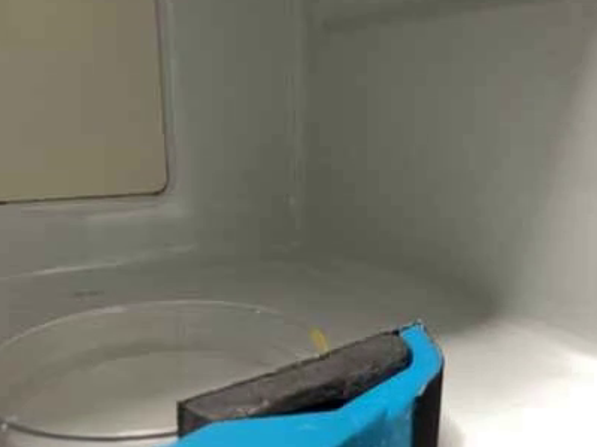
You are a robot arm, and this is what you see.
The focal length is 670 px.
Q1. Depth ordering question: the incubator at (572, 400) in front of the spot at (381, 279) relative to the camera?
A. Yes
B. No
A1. A

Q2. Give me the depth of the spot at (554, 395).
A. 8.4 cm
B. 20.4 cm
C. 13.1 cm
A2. B

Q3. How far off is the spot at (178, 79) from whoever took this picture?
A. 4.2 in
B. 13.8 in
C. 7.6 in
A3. B

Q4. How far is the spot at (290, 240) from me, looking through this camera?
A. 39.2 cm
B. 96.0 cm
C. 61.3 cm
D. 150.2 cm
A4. A

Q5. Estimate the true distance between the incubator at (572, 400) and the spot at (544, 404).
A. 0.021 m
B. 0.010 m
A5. B

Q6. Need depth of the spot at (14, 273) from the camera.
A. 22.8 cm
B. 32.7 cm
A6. B

